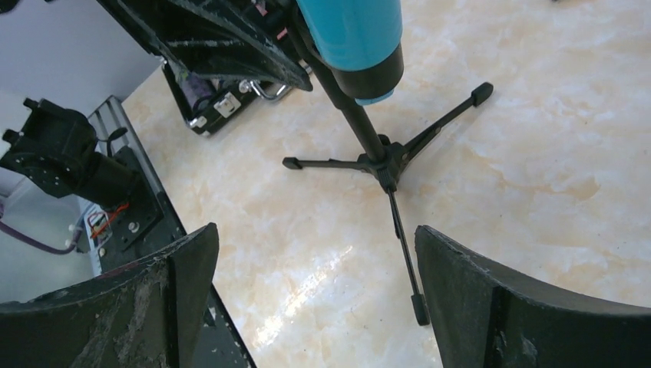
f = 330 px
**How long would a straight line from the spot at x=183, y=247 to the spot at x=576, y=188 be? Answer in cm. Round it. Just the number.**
26

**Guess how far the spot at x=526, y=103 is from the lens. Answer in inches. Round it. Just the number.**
11

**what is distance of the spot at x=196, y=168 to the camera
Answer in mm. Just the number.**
442

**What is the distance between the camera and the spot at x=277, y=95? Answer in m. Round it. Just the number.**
0.43

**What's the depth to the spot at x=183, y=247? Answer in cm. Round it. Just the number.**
11

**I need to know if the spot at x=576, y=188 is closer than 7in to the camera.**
No.

